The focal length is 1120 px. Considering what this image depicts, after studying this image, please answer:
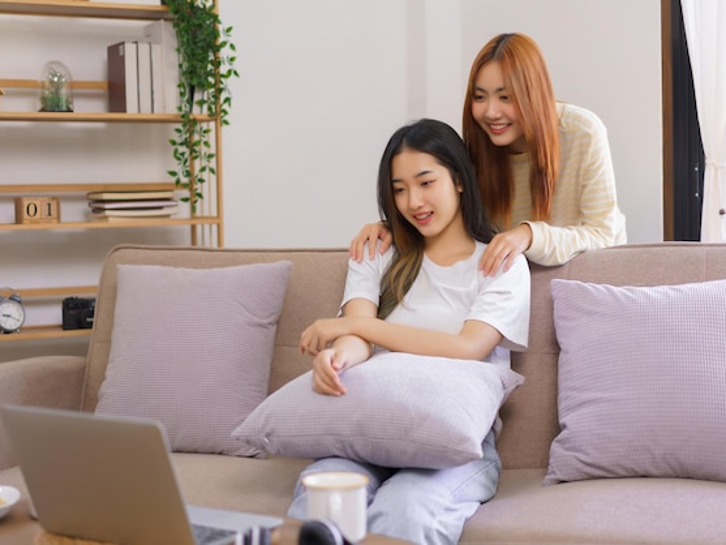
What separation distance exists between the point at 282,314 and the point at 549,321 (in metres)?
0.60

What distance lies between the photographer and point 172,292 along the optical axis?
244 cm

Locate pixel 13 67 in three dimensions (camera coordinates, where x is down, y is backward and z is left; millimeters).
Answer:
(-716, -3874, 1218)

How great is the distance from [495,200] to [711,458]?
83cm

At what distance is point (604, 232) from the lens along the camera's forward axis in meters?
2.49

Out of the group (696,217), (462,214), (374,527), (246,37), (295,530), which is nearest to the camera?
(295,530)

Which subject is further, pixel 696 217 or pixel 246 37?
pixel 246 37

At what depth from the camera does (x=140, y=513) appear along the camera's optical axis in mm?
1298

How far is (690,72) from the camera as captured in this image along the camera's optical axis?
11.5 ft

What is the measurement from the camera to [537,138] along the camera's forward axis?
2522 millimetres

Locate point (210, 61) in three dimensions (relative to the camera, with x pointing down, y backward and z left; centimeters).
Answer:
(-71, -377, 52)

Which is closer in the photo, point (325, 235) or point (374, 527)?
point (374, 527)

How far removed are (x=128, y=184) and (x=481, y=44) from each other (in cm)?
143

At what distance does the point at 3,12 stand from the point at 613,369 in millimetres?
2585

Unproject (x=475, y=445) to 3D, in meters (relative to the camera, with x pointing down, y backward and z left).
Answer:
(0.28, -1.84, -0.18)

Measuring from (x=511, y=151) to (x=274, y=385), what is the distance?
0.78 metres

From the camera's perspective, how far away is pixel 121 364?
2.41 meters

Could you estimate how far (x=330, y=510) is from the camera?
1.32 meters

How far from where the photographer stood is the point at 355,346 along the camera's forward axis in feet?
7.11

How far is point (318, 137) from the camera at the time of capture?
437 cm

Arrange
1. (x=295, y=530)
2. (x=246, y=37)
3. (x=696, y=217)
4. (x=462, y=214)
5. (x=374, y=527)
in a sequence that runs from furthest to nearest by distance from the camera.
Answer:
(x=246, y=37) → (x=696, y=217) → (x=462, y=214) → (x=374, y=527) → (x=295, y=530)

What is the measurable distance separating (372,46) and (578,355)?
253 centimetres
